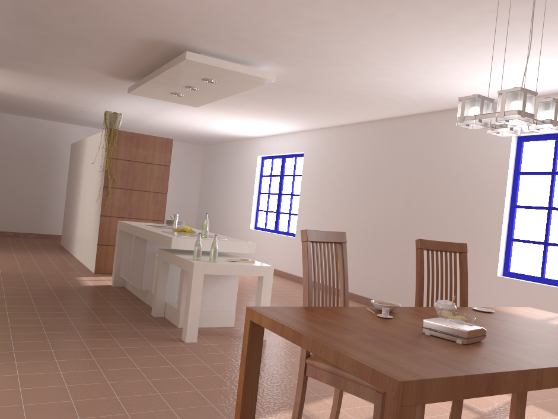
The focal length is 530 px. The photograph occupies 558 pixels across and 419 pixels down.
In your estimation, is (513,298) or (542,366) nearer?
(542,366)

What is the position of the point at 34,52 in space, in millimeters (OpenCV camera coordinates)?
(-2545, -1634, 5514)

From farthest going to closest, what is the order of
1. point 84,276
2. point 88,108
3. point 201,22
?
1. point 88,108
2. point 84,276
3. point 201,22

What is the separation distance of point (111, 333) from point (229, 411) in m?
1.73

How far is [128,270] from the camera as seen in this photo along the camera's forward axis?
19.7ft

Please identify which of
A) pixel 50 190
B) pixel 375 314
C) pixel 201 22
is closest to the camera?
pixel 375 314

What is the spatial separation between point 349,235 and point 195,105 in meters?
2.78

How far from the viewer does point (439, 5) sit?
3.24 m

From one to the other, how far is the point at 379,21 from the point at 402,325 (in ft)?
7.70

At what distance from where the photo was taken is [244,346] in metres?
2.10

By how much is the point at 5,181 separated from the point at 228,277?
26.0ft

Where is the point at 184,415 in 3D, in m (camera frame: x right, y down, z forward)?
(-0.50, 1.09, 2.79)

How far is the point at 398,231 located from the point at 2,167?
8356 millimetres

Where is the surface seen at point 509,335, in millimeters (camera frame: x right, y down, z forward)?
(918, 502, 2082)

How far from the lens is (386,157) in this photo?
6948mm

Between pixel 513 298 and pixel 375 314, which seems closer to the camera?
pixel 375 314

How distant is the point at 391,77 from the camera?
16.3ft

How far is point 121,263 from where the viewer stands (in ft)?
20.8

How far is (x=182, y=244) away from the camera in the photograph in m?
4.67

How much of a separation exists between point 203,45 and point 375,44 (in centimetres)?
151

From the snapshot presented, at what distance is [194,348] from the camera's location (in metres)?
4.08

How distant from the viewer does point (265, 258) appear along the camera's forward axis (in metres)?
9.61

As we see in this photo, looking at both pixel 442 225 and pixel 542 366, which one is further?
pixel 442 225
